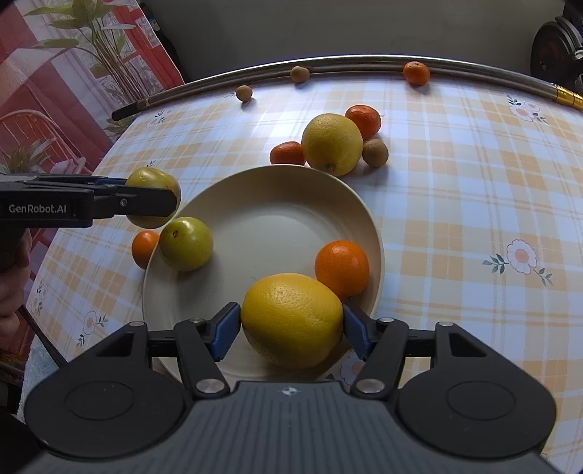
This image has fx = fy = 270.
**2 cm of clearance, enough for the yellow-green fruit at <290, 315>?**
No

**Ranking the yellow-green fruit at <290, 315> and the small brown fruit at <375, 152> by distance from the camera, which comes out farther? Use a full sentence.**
Checking the yellow-green fruit at <290, 315> against the small brown fruit at <375, 152>, the farther from the camera turns out to be the small brown fruit.

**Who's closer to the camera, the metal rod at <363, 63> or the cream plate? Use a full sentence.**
The nearer to the camera, of the metal rod at <363, 63> and the cream plate, is the cream plate.

